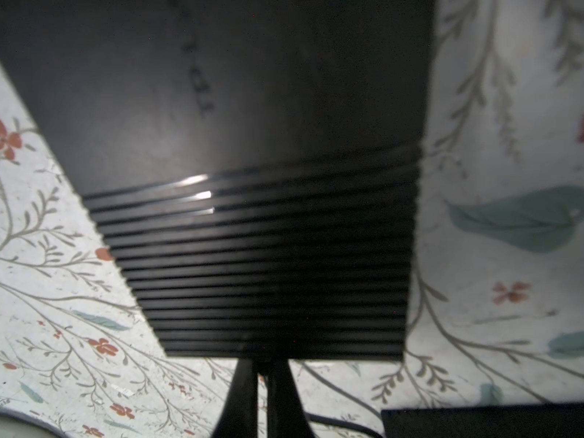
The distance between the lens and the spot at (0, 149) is 6.8 centimeters.
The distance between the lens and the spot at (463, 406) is 12.2 centimeters.
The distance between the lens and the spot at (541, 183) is 6.9 centimeters.
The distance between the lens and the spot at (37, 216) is 8.1 centimeters.
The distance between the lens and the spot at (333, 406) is 13.2 centimeters.
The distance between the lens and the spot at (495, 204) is 7.2 centimeters.
